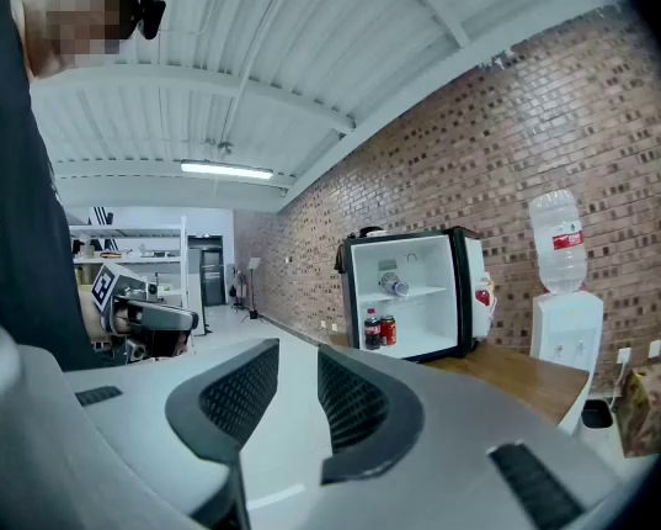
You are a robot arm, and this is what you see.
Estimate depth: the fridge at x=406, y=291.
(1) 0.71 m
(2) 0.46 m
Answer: 1
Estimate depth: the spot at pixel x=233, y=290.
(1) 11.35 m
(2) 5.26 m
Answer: 2
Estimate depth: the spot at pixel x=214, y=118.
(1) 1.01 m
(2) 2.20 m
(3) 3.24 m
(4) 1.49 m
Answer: 4
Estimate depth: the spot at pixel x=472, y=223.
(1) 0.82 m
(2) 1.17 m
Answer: 2
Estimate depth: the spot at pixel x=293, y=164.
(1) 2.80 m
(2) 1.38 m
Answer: 1
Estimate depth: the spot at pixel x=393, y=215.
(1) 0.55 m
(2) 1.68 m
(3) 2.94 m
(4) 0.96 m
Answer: 2
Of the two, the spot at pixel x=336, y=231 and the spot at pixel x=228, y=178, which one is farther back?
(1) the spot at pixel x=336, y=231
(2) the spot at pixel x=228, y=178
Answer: 2
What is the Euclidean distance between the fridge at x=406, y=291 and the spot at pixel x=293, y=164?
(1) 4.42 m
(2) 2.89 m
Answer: 2
